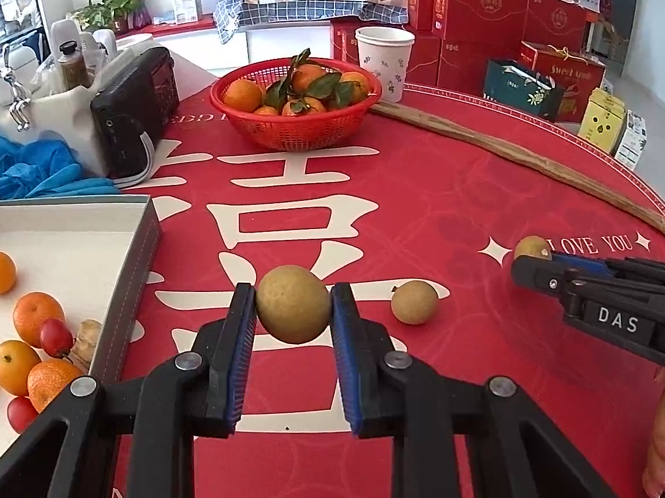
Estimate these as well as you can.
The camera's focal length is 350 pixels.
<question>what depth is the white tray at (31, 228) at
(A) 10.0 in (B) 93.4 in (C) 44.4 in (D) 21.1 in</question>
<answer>(A)</answer>
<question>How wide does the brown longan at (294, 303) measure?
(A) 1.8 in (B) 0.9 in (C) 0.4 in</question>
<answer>(B)</answer>
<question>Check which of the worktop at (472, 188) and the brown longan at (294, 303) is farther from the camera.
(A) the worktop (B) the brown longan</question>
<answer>(A)</answer>
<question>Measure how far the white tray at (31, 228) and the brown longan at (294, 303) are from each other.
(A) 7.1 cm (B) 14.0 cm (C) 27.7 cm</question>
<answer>(C)</answer>
